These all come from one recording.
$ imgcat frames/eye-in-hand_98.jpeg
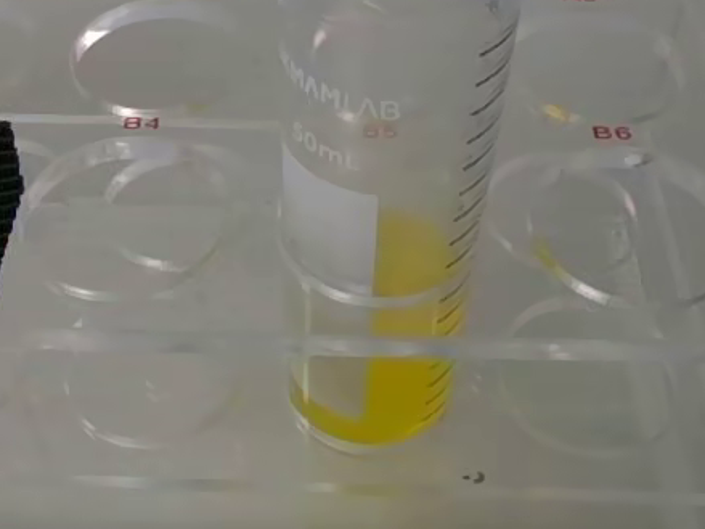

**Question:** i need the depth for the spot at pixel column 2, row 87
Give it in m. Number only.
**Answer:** 0.179

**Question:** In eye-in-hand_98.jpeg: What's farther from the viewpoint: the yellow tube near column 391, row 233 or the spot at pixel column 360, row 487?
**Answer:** spot at pixel column 360, row 487

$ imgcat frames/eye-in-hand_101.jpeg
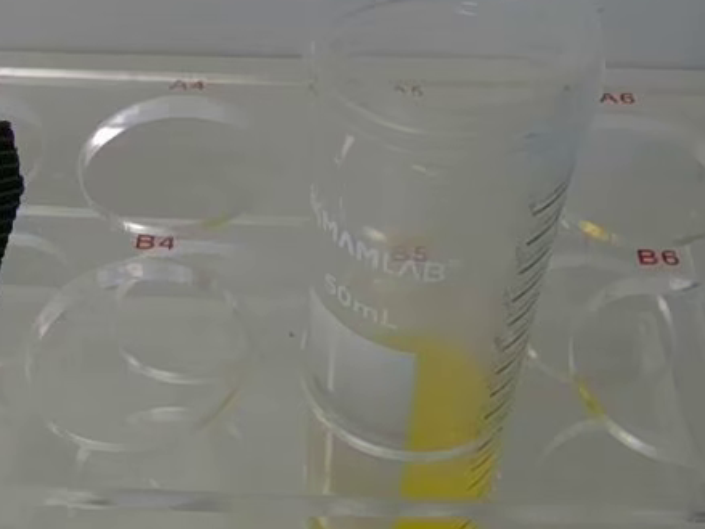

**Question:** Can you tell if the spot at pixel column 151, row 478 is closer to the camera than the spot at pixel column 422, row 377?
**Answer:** No

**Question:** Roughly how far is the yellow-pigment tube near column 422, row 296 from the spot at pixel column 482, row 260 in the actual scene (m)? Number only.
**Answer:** 0.008

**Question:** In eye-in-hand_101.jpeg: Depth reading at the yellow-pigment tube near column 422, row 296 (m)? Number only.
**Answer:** 0.114

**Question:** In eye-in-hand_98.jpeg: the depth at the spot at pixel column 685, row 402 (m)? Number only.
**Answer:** 0.207

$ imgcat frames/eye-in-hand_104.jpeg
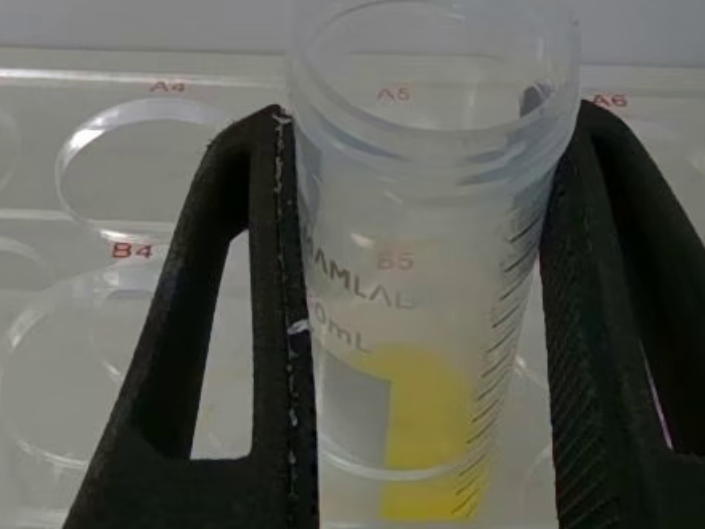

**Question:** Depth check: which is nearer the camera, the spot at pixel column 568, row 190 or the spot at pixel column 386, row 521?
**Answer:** spot at pixel column 568, row 190

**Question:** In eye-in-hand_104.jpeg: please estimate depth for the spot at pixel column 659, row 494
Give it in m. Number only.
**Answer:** 0.091

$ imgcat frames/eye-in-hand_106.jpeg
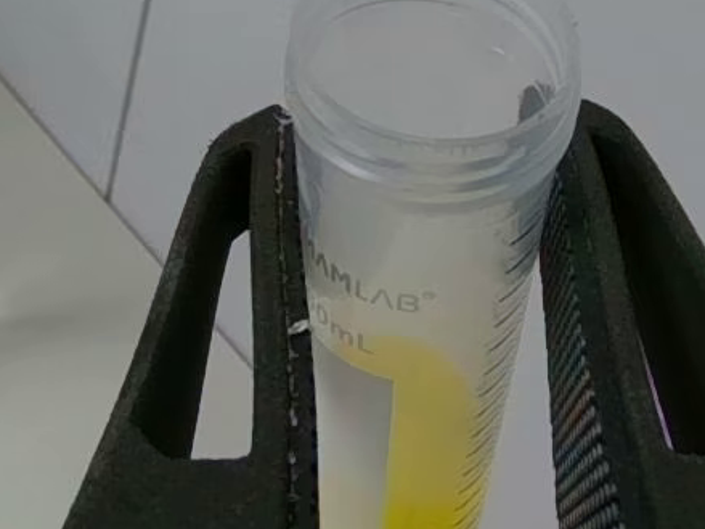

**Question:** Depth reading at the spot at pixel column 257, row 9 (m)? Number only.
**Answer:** 0.406

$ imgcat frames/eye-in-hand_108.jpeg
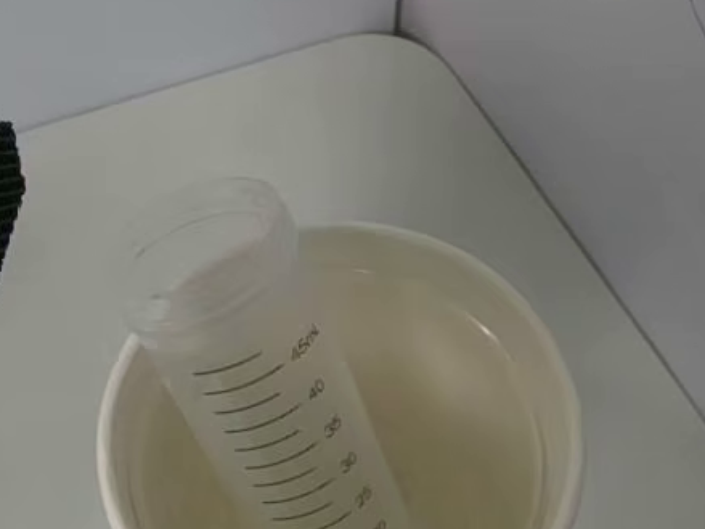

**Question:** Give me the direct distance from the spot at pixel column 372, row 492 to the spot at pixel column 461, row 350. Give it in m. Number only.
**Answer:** 0.029

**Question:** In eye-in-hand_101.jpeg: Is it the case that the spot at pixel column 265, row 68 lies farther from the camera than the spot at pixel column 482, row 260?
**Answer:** Yes

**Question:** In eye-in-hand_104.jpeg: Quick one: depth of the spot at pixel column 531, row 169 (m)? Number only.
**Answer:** 0.124

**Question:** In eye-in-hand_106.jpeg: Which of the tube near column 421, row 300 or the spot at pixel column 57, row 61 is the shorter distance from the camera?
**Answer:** tube near column 421, row 300

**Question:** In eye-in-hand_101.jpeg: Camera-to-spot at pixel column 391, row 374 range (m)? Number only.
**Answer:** 0.124

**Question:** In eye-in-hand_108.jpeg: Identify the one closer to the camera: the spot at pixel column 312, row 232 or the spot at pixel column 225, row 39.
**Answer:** spot at pixel column 312, row 232

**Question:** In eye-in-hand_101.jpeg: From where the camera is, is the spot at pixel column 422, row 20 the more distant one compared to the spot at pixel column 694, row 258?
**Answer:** Yes

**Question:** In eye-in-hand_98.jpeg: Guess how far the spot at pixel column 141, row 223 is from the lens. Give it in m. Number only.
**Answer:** 0.216

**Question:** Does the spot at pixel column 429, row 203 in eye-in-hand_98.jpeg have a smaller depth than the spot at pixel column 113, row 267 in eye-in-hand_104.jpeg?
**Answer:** Yes

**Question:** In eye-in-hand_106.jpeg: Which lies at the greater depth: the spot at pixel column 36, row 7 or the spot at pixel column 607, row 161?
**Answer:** spot at pixel column 36, row 7

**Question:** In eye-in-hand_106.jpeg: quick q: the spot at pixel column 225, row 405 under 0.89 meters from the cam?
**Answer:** Yes

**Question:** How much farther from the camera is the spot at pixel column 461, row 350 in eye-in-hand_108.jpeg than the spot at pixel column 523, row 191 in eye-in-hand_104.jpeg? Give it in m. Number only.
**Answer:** 0.061

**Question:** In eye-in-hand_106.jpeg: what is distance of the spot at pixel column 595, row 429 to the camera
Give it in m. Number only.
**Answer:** 0.089

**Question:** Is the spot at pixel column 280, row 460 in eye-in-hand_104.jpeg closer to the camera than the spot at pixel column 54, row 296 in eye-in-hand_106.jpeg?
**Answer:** Yes

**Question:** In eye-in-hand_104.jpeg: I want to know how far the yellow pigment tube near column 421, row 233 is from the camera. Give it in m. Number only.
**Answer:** 0.126

